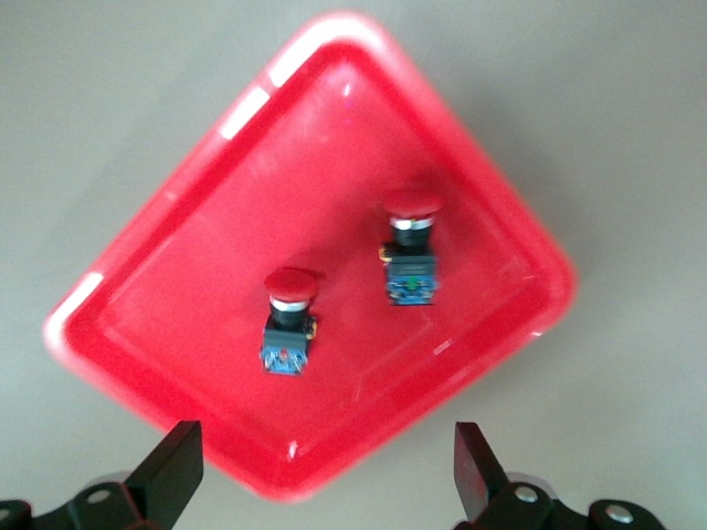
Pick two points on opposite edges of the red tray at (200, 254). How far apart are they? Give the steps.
Physical span ≈ 26.9 cm
Edges: (183, 161), (447, 399)
Apparent span = √((447 - 183)² + (399 - 161)²) = 355 px
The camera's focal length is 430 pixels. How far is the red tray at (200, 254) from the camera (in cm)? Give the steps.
Depth = focal length · physical span / apparent span = 430 · 26.9 / 355 = 32.6 cm
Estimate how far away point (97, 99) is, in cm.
27.6
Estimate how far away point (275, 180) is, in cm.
29.6
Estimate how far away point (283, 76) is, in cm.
25.1
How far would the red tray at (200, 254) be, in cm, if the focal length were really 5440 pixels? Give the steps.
Depth = focal length · physical span / apparent span = 5440 · 26.9 / 355 = 412.2 cm
